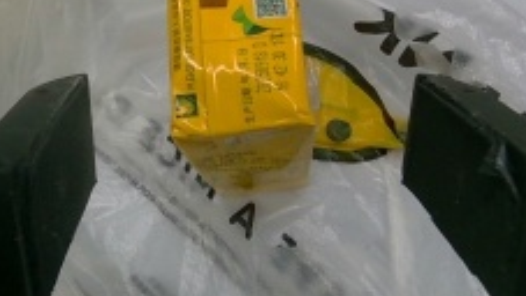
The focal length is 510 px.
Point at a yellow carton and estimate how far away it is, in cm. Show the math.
Pixel: (242, 107)
Endpoints: (173, 76), (302, 58)
Size in pixels = sqrt((302 - 173)^2 + (76 - 58)^2) = 130 px
Real size ≈ 3.7 cm
Depth = focal length * real size / size in pixels = 510 * 3.7 / 130 = 14.5 cm
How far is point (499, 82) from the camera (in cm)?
20.7
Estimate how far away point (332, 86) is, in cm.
24.8
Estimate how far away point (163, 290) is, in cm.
22.2
